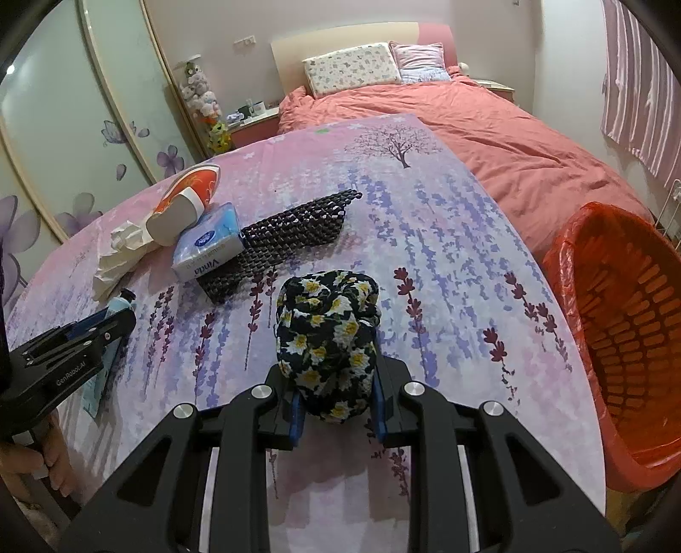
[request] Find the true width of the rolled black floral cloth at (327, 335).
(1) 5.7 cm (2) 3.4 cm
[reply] 2
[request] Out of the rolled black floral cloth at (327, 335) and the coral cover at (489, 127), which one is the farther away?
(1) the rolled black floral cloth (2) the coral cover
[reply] 2
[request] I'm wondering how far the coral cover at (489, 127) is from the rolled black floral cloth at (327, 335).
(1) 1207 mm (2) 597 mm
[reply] 1
